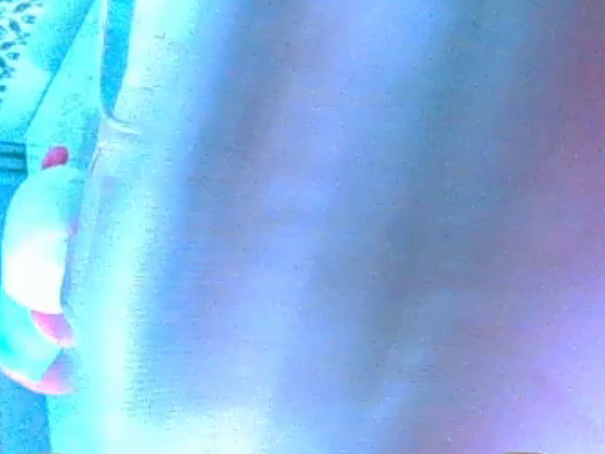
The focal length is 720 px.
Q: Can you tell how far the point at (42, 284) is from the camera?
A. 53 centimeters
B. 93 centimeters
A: A
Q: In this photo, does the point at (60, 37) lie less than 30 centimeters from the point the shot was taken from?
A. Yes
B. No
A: B
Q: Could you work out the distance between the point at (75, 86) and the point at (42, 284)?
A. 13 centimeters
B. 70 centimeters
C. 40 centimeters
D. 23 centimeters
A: D
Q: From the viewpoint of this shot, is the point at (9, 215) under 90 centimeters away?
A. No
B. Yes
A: B
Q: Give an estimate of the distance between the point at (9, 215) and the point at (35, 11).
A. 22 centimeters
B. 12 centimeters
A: A
